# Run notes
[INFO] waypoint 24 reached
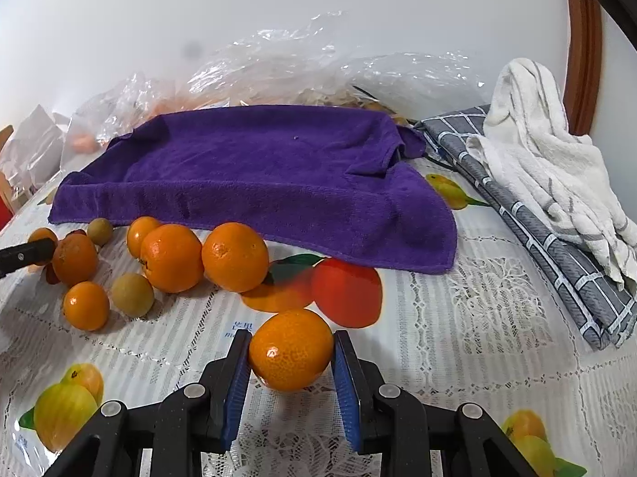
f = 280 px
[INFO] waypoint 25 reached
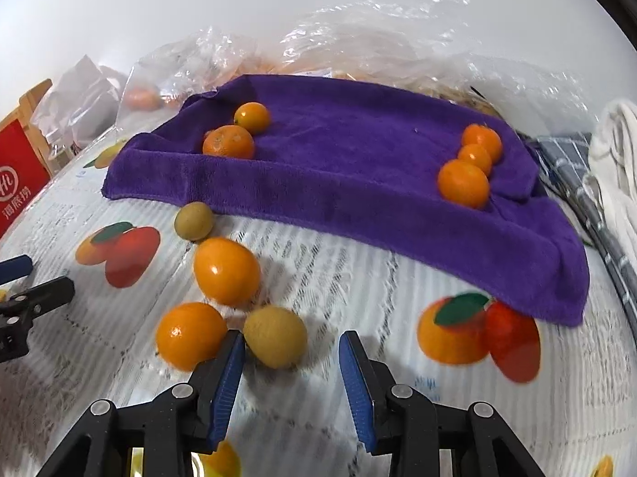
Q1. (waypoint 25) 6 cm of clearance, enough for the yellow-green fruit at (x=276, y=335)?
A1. Yes

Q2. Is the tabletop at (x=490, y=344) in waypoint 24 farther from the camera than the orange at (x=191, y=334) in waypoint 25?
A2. Yes

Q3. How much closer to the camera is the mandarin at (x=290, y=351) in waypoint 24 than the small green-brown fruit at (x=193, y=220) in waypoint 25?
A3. 6.1 cm

